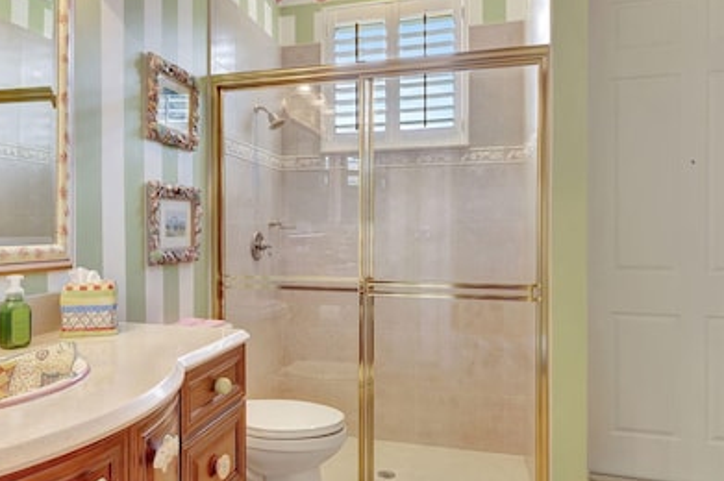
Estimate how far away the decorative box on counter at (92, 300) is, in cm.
154.7
